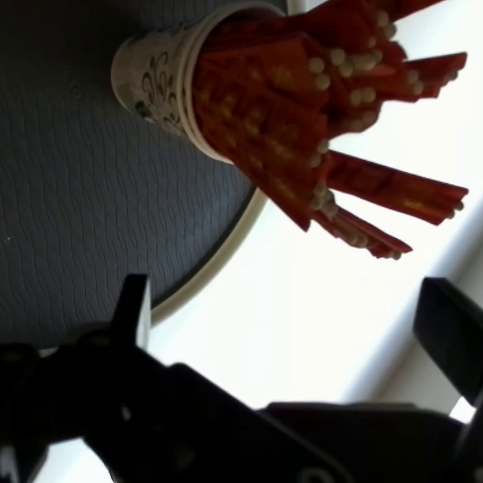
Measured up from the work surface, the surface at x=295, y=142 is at 0.219 m.
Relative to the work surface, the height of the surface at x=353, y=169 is 0.188 m.
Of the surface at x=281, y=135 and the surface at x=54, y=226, the surface at x=54, y=226 is lower.
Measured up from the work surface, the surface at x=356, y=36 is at 0.228 m.
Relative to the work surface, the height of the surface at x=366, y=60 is 0.233 m.
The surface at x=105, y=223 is 0.000 m above the work surface.
